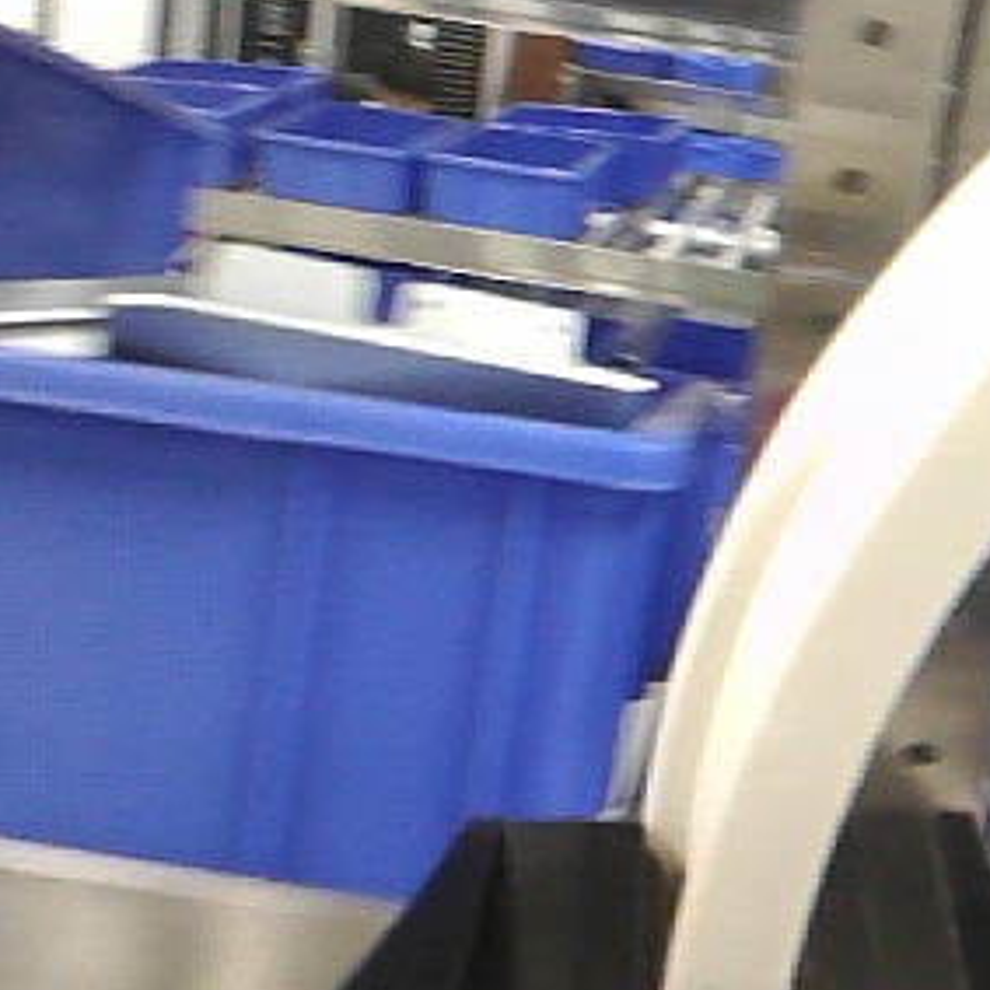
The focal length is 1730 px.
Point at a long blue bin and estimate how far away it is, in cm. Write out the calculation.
Position in the image: (169, 617)
Endpoints: (125, 850), (165, 373)
Size in the image = √((165 - 125)² + (850 - 373)²) = 479 px
Real size ≈ 15.3 cm
Distance from the camera = focal length × real size / size in the image = 1730 × 15.3 / 479 = 55.3 cm
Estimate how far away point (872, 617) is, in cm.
9.2
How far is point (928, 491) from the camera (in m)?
0.09
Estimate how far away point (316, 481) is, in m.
0.52
